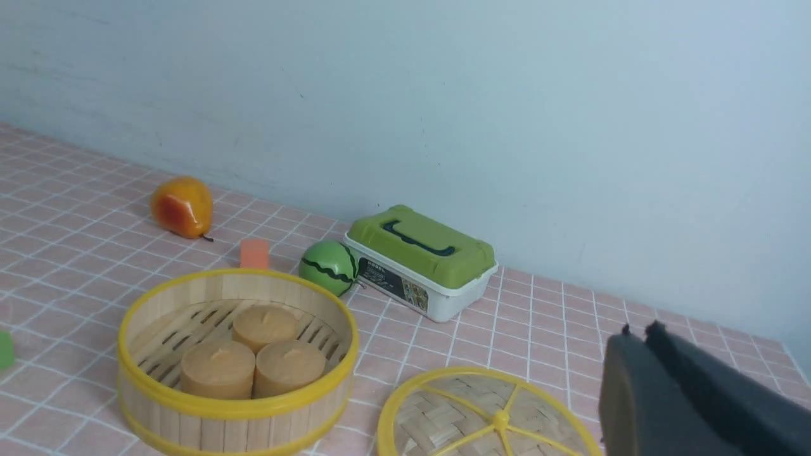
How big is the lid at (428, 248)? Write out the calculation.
Actual span ≈ 18.3 cm
Edge pixels: (362, 218), (483, 273)
Span in pixels = √((483 - 362)² + (273 - 218)²) = 133 px
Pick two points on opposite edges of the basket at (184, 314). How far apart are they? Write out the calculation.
Actual span ≈ 20.3 cm
Edge pixels: (118, 362), (355, 362)
Span in pixels = 355 - 118 = 237 px
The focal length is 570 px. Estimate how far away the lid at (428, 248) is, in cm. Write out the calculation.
Depth = focal length × actual span / span in pixels = 570 × 18.3 / 133 = 78.4 cm
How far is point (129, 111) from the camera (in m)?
0.991
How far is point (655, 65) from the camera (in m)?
0.763
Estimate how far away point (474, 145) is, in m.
0.867
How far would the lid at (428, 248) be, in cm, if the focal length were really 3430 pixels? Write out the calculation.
Depth = focal length × actual span / span in pixels = 3430 × 18.3 / 133 = 471.9 cm
